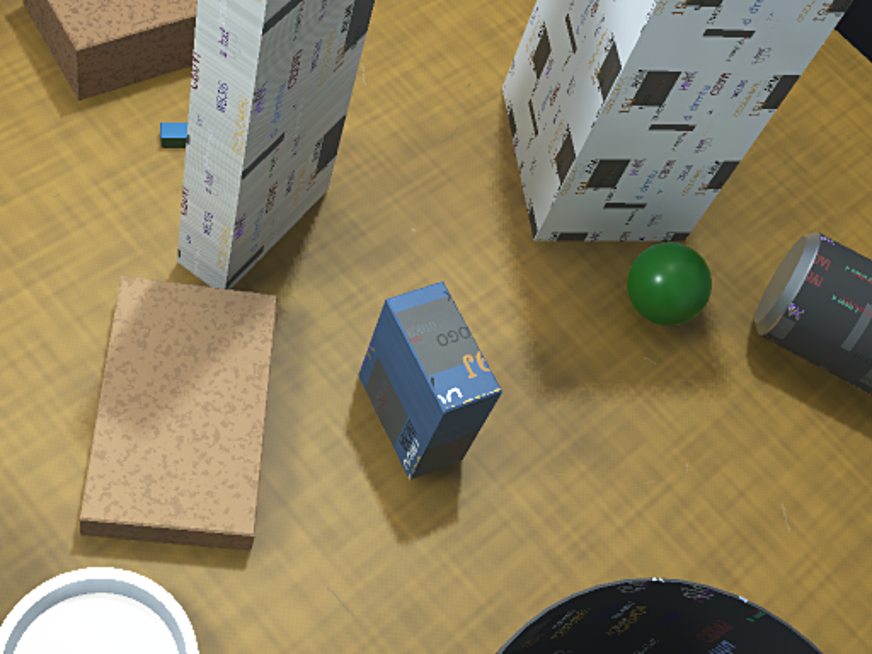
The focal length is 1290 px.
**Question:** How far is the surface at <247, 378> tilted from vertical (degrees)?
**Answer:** 90

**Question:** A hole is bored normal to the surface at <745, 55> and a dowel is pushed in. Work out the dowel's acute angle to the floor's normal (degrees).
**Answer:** 90

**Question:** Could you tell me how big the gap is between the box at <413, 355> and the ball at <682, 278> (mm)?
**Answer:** 102

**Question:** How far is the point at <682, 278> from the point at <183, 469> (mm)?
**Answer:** 228

